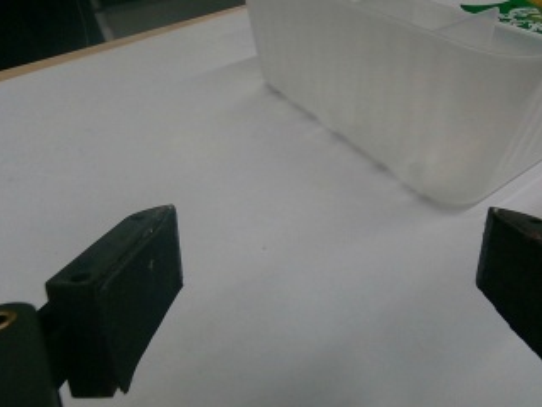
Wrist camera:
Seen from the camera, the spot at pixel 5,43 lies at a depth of 140.9 cm.
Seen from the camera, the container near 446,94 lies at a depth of 16.3 cm.
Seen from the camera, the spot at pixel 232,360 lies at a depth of 15.6 cm.
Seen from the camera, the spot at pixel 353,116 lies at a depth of 23.4 cm.
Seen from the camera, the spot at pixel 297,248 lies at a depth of 19.5 cm.
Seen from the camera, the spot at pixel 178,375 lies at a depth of 15.4 cm.
